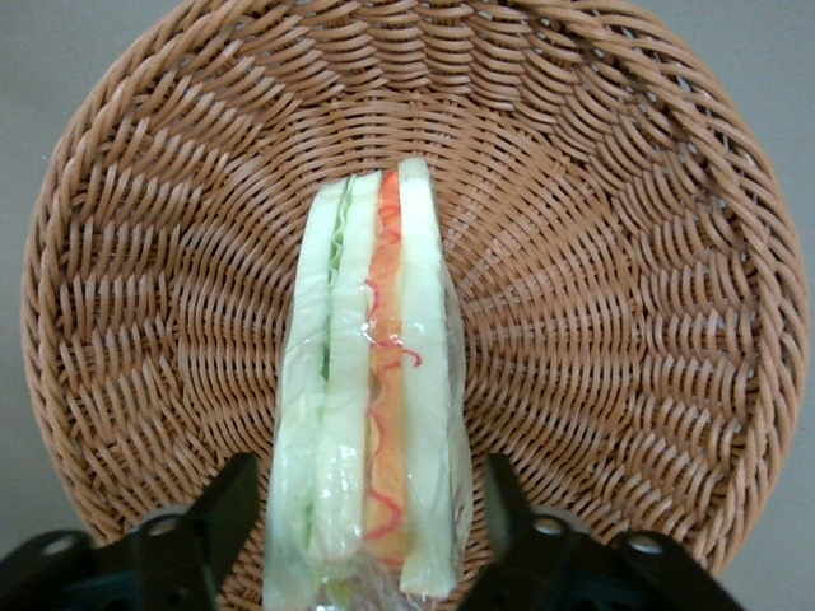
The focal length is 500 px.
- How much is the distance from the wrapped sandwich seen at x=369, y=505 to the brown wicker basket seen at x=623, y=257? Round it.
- 15cm
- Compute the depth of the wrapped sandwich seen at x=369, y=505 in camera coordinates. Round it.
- 12cm
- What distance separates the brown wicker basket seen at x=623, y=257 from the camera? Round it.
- 21cm
